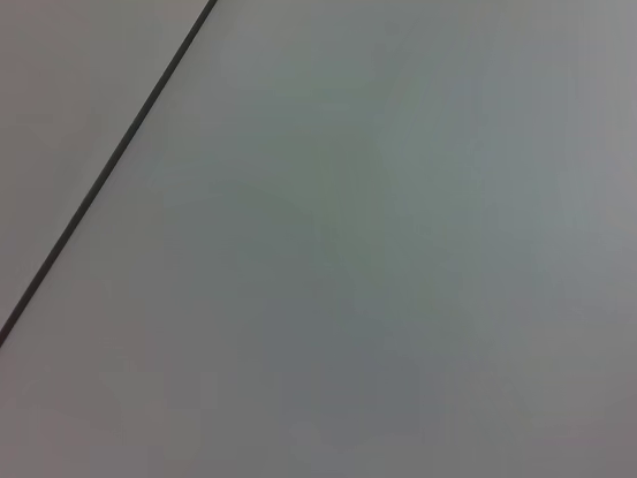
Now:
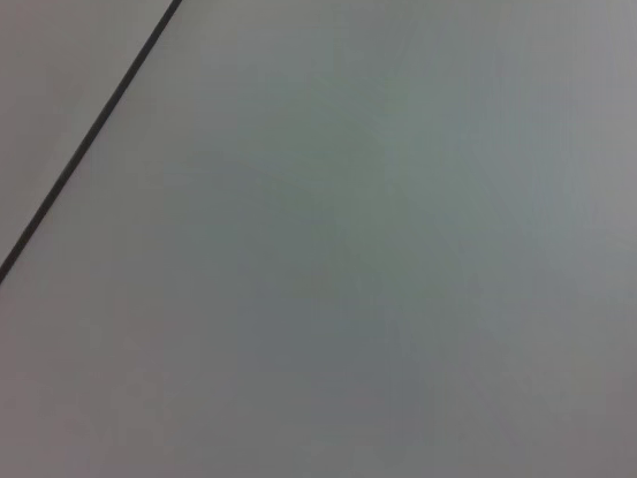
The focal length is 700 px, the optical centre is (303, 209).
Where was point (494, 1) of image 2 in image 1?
[494, 26]
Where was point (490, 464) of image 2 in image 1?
[490, 466]
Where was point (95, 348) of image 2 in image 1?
[119, 353]
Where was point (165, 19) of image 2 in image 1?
[184, 47]
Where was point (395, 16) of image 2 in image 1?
[400, 42]
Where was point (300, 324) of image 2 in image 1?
[310, 332]
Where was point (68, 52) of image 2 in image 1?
[96, 79]
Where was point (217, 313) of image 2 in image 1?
[232, 322]
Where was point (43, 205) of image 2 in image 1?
[72, 221]
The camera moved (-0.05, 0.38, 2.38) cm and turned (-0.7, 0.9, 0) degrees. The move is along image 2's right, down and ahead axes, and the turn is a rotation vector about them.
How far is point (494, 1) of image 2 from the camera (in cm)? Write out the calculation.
Same point in image 1: (494, 26)
Lens distortion: small
Without the rotation = (494, 26) rotated by (0.7, -0.9, 0) degrees = (483, 18)
Parallax in y = 18 - 1 = 17 px
Pixels from centre = 18 - 209 = -191 px
Depth = (focal length · move down - pixels from centre · move ahead) / parallax = (700 · 0.38 - (-191) · 2.38) / 17 = (266 - (-454.58)) / 17 = 720.58 / 17 = 42.4 cm
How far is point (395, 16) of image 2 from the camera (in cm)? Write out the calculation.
Same point in image 1: (400, 42)
Lens distortion: small
Without the rotation = (400, 42) rotated by (0.7, -0.9, 0) degrees = (389, 33)
Parallax in y = 33 - 16 = 17 px
Pixels from centre = 33 - 209 = -176 px
Depth = (focal length · move down - pixels from centre · move ahead) / parallax = (700 · 0.38 - (-176) · 2.38) / 17 = (266 - (-418.88)) / 17 = 684.88 / 17 = 40.3 cm
